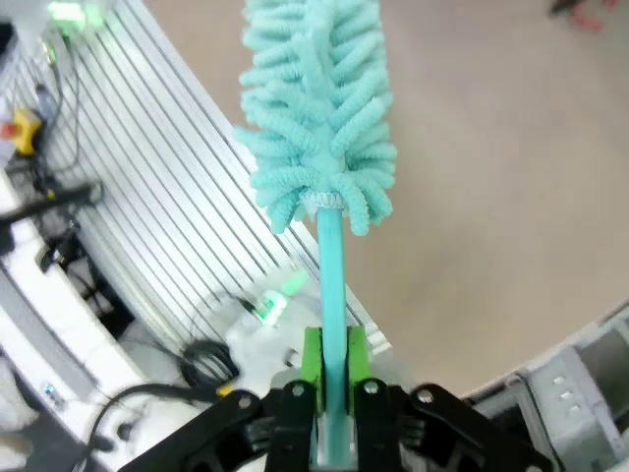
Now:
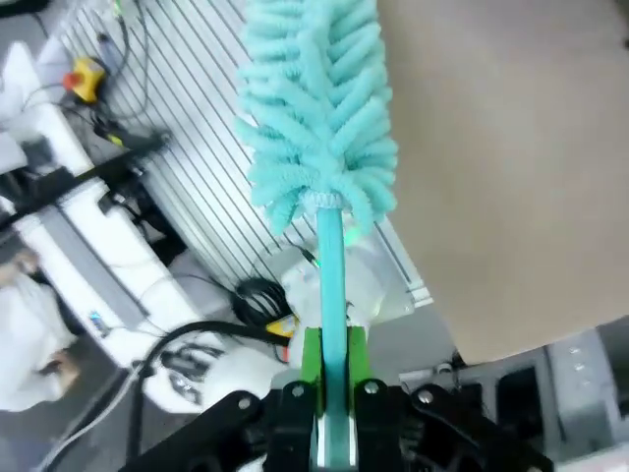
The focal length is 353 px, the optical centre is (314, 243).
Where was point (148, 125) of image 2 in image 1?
[82, 177]
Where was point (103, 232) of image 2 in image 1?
[44, 293]
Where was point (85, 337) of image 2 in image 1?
[44, 413]
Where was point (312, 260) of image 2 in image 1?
[252, 310]
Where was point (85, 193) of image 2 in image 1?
[26, 251]
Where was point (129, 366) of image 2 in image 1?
[85, 438]
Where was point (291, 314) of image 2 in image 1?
[239, 373]
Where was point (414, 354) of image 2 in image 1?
hidden
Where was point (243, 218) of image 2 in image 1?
[180, 273]
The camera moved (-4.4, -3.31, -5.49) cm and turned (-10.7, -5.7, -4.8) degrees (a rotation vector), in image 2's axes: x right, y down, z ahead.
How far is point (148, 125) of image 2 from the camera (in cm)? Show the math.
Match in image 1: (82, 177)
Lens distortion: too large to triangulate
Depth by eye ≈ 67.3 cm
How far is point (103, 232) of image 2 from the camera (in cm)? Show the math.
Match in image 1: (44, 293)
Lens distortion: too large to triangulate
Depth by eye ≈ 73.1 cm
